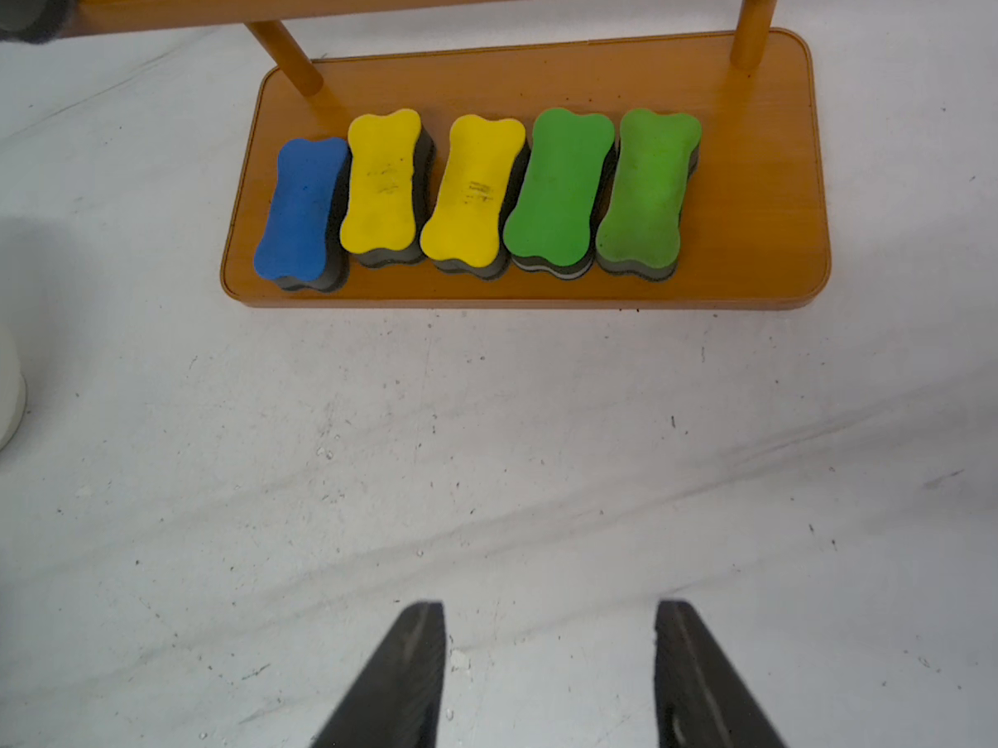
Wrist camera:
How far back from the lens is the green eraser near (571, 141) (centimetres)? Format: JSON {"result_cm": 25.8}
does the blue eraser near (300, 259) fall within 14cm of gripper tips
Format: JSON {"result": false}
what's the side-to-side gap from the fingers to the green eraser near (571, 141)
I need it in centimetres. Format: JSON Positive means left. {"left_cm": -0.9}
